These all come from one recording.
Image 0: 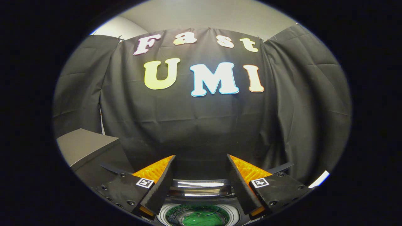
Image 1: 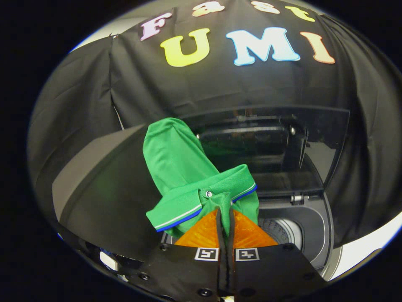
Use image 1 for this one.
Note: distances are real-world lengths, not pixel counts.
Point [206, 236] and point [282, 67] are 31.7 inches apart.
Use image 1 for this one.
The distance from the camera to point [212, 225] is 4.0 inches.
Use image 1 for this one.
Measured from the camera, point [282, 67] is 19.0 inches away.
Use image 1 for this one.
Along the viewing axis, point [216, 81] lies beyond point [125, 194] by 17.7 inches.
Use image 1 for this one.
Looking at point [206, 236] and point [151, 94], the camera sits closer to point [206, 236].
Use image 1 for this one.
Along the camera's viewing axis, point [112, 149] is 8.5 inches out.
